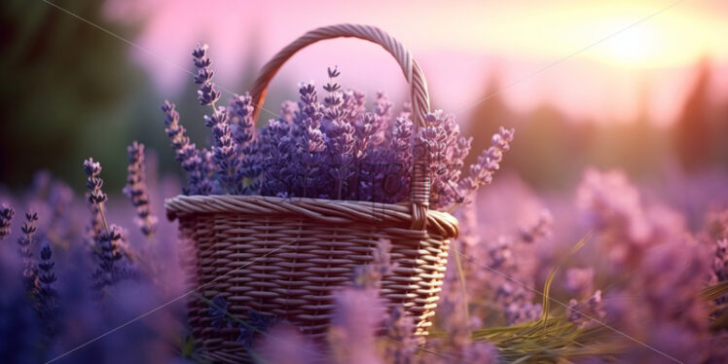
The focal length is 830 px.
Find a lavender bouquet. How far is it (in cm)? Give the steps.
Position in the image: (325, 147)
Opposite edges: (167, 132), (497, 162)
Size in the image = √((497 − 167)² + (162 − 132)²) = 331 px
Actual size ≈ 32.3 cm
Depth = focal length × actual size / size in the image = 830 × 32.3 / 331 = 81.0 cm
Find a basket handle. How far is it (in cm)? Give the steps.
Position in the image: (414, 94)
Opposite edges: (307, 34), (429, 194)
Size in the image = √((429 − 307)² + (194 − 34)²) = 201 px
Actual size ≈ 19.4 cm
Depth = focal length × actual size / size in the image = 830 × 19.4 / 201 = 80.1 cm
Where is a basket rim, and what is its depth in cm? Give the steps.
Position in the image: (308, 209)
Opposite edges: (164, 200), (456, 221)
Size in the image = √((456 − 164)² + (221 − 200)²) = 293 px
Actual size ≈ 26.5 cm
Depth = focal length × actual size / size in the image = 830 × 26.5 / 293 = 75.1 cm
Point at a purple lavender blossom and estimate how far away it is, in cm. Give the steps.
Position in the image: (139, 189)
Opposite edges: (132, 143), (147, 237)
Size in the image = √((147 − 132)² + (237 − 143)²) = 95 px
Actual size ≈ 10.7 cm
Depth = focal length × actual size / size in the image = 830 × 10.7 / 95 = 93.5 cm
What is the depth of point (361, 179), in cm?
81.3
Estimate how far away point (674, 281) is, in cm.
54.7
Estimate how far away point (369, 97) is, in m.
0.909
